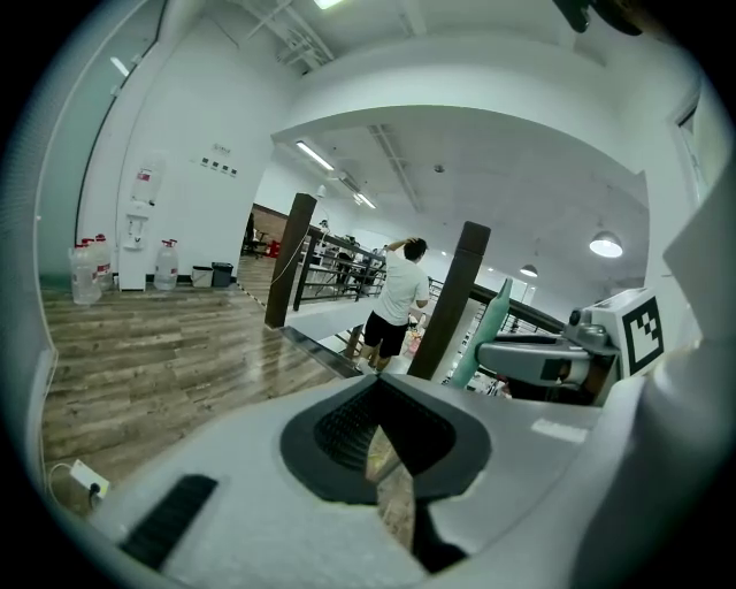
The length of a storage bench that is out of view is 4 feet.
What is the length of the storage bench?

4 feet

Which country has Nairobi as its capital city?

Nairobi is the capital city of Kenya.

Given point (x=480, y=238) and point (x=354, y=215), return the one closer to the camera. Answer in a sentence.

Point (x=480, y=238) is nearer.

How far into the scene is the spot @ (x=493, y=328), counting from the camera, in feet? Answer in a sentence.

It's roughly 0.5 feet from the lens.

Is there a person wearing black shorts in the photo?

Yes, a person wearing black shorts is visible.

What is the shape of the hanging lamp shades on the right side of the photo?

Dome-shaped

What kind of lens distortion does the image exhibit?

Fisheye distortion with dark corners

